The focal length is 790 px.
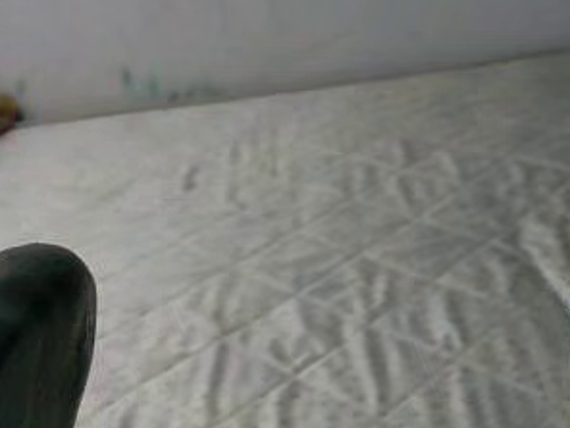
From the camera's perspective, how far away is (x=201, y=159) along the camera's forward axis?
1093mm

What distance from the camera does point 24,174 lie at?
1141 mm

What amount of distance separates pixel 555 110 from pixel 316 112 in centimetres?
33.9

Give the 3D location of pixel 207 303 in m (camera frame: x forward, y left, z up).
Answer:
(0.777, 0.078, -0.089)

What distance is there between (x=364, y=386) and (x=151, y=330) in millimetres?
226

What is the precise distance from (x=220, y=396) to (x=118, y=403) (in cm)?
8.9

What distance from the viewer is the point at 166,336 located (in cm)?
74.0

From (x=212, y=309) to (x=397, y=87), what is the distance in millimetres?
580

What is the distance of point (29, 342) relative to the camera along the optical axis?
0.080m

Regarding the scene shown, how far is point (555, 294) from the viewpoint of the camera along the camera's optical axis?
71.1cm

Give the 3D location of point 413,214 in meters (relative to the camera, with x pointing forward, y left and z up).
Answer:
(0.871, -0.141, -0.002)

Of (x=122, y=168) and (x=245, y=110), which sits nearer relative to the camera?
(x=122, y=168)

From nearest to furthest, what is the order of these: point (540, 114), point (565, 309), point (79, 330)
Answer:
point (79, 330), point (565, 309), point (540, 114)

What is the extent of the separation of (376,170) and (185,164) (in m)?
0.269

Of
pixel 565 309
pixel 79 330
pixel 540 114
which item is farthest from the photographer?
pixel 540 114

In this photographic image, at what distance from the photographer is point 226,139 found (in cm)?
114.2

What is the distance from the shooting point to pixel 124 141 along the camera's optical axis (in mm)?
1198

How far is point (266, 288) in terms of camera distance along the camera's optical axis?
78.5 centimetres

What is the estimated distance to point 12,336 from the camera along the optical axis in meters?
0.077

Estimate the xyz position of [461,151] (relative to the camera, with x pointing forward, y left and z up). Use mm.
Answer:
(985, -219, 78)

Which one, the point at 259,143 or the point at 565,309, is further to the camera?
the point at 259,143

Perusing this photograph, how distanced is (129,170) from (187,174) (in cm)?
9.6

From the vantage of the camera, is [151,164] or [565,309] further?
[151,164]
